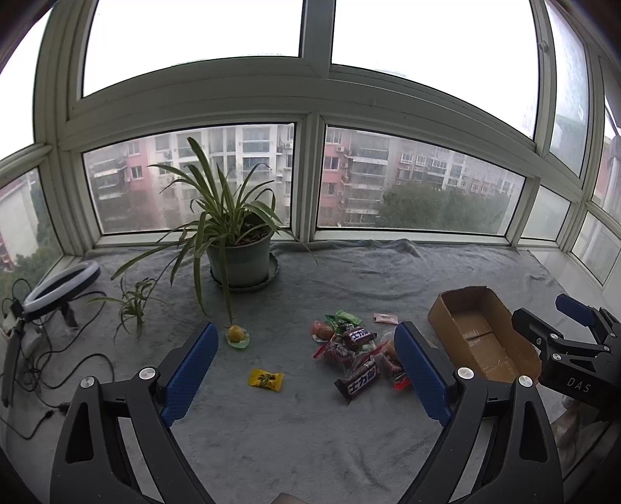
3D dist the spot at pixel (274, 334) to the spot at pixel (448, 366) ... 14 in
measured depth of the spot at pixel (131, 290) ... 17 in
nearer of the spot at pixel (344, 239) and the spot at pixel (273, 192) ... The spot at pixel (273, 192)
the spot at pixel (274, 334) depth estimate ... 16 in
